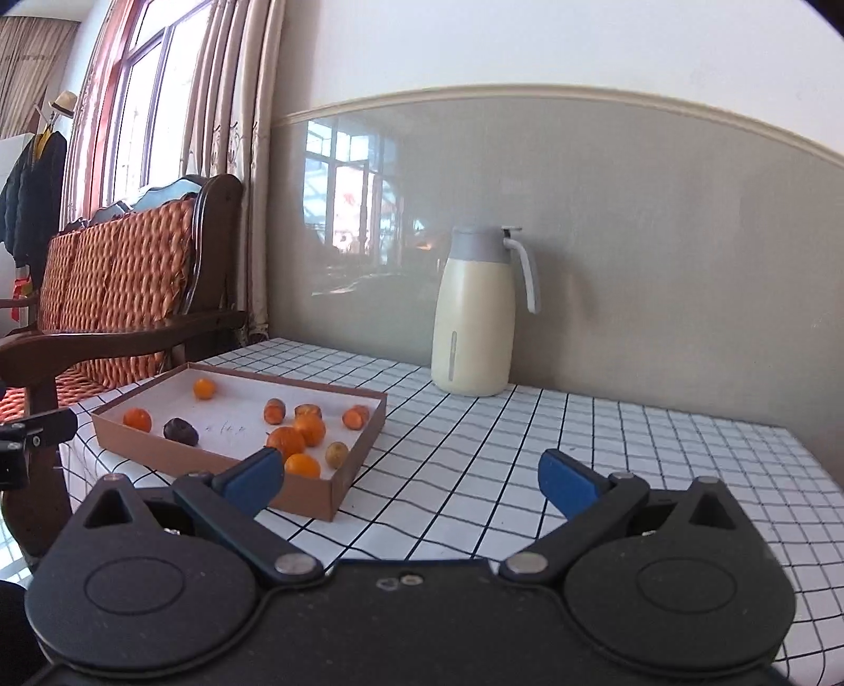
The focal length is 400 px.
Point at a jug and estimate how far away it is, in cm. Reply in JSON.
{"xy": [476, 303], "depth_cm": 59.5}
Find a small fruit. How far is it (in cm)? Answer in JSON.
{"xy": [136, 418], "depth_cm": 39.6}
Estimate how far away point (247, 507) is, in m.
0.10
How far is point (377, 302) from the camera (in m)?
0.83
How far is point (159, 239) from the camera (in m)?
0.83
